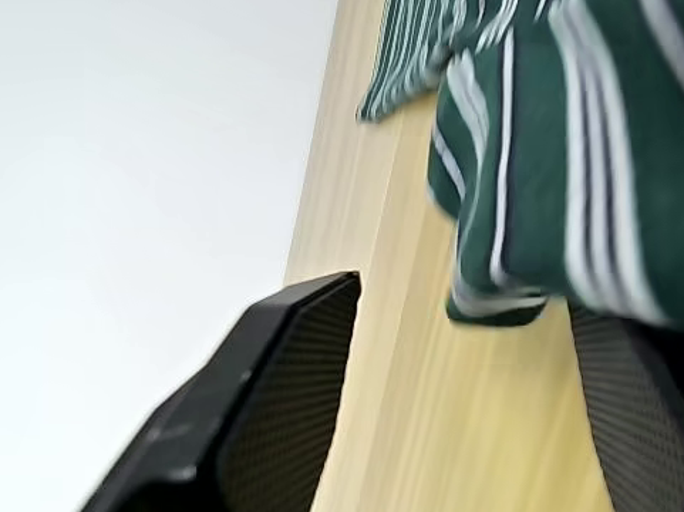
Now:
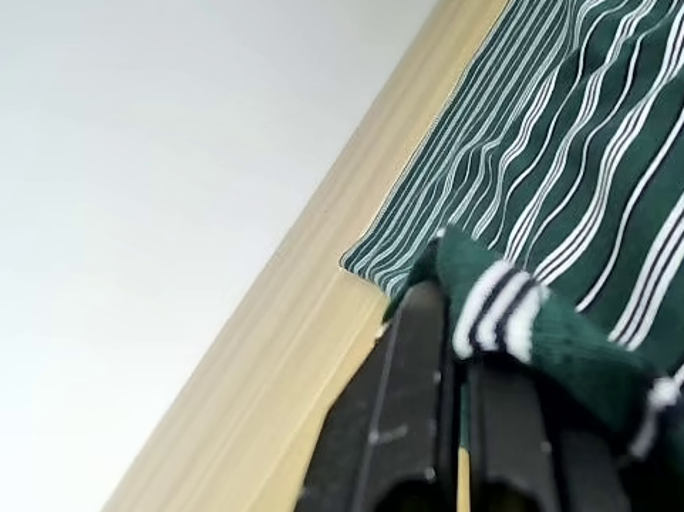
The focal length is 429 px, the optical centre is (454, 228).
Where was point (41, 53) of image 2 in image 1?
[10, 35]
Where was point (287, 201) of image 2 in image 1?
[297, 116]
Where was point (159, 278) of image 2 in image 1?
[212, 221]
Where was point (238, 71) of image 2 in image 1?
out of view
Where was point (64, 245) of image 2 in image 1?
[115, 214]
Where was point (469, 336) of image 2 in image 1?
moved
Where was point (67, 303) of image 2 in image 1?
[142, 265]
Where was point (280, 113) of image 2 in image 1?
[255, 24]
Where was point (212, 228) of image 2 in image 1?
[239, 162]
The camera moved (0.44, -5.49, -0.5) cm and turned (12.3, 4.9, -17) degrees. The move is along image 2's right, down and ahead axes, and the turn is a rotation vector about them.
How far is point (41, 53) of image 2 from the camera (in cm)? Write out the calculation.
Same point in image 1: (10, 35)
Lens distortion: too large to triangulate
Estimated depth ≈ 46.5 cm
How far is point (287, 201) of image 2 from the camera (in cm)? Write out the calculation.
Same point in image 1: (297, 116)
Lens distortion: small
Corrected for the turn = (297, 116) rotated by (-12.3, -4.9, 17) degrees = (289, 162)
Disparity in y = 162 − 201 = -39 px
Pixels from centre = 162 − 228 = -66 px
Depth = (focal length × move down − pixels from centre × move ahead) / disparity = (429 × (-5.49) − (-66) × (-0.5)) / (-39) = (-2355.21 − 33) / (-39) = -2388.21 / (-39) = 61.2 cm
